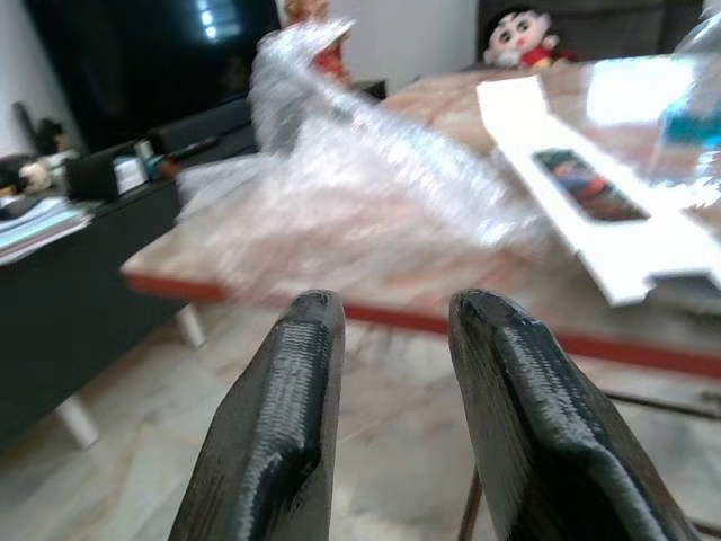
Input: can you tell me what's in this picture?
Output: two dark gripper fingers point toward a table with clear plastic wrapping and a white box on it, with a dark cabinet and a black screen off to the left and a small doll in the back.
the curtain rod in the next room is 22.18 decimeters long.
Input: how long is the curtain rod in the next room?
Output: the curtain rod is 22.18 decimeters long.
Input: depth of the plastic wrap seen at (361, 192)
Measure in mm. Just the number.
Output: 300
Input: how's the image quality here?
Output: blurry background, with bright glare on the table
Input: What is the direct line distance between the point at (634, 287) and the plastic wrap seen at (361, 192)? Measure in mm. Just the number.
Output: 166
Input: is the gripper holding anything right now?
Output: no, nothing
